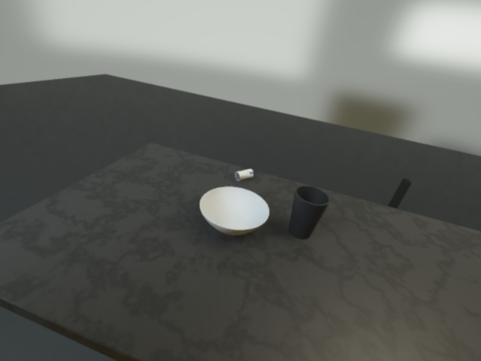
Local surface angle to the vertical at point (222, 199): 38°
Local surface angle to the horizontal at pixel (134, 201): 0°
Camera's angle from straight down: 60°
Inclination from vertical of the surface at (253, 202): 34°
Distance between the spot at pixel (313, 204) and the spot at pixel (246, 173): 281 millimetres
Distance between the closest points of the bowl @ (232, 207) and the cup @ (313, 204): 51 millimetres
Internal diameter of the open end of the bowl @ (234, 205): 147 millimetres
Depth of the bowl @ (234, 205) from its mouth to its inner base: 49 millimetres
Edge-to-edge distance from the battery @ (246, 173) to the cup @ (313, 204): 209 millimetres
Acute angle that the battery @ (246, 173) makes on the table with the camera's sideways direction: 35°
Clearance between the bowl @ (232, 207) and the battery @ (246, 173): 123 millimetres
